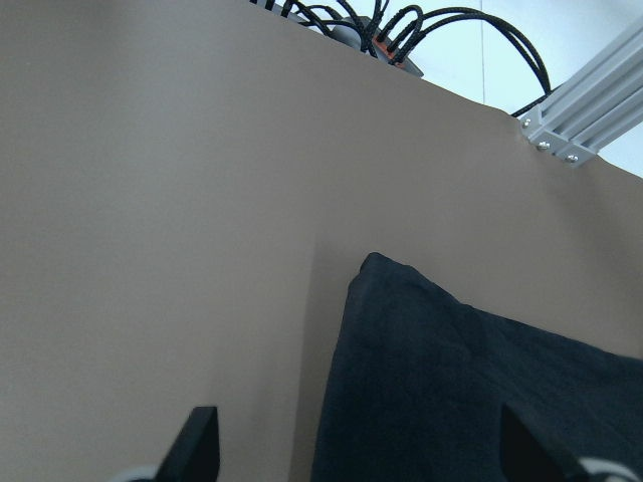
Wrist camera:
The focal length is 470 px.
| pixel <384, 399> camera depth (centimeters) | 25 |
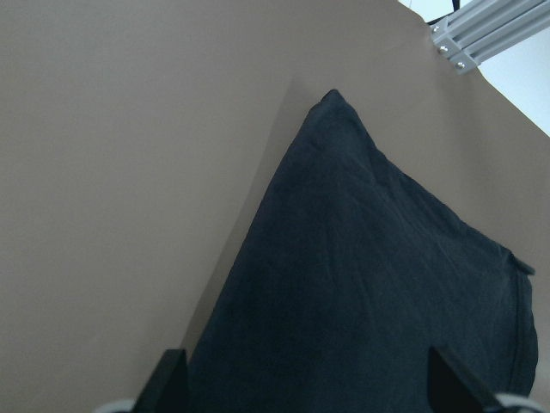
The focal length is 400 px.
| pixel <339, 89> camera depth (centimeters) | 37 |
